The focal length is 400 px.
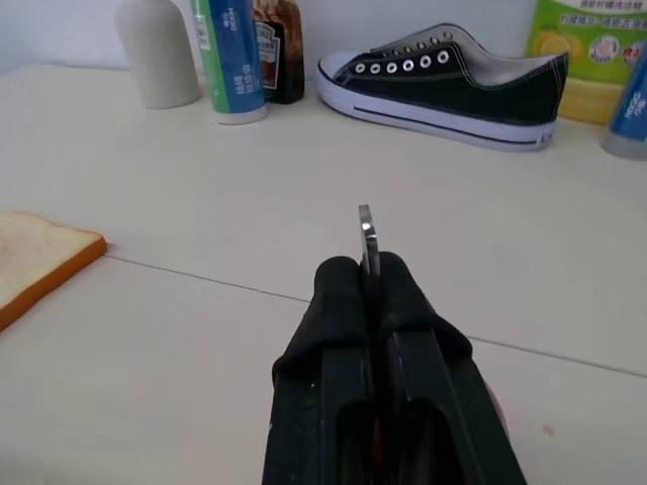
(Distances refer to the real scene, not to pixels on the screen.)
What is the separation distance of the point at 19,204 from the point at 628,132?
51.0 centimetres

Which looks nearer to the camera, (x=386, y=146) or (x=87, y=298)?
(x=87, y=298)

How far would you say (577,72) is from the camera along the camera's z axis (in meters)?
0.377

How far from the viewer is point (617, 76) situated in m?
0.358

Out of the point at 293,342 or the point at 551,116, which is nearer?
the point at 293,342

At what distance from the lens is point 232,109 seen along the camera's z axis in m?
0.427

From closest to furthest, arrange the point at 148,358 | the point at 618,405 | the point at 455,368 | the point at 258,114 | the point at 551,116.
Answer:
the point at 455,368 < the point at 618,405 < the point at 148,358 < the point at 551,116 < the point at 258,114

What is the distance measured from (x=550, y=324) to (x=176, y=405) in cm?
18.9

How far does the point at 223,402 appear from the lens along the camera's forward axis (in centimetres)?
18.1

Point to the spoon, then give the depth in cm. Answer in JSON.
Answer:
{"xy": [366, 235], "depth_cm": 8.4}

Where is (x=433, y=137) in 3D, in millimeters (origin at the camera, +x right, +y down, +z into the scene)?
(112, -103, 388)

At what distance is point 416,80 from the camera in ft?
1.304

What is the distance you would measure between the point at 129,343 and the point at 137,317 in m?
0.017

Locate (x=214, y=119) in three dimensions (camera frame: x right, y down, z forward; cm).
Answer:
(-11.8, -14.1, 45.4)

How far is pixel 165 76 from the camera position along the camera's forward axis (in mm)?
465

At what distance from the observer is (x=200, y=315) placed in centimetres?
22.3

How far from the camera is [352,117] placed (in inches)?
17.19

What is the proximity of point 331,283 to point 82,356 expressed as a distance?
0.602 feet
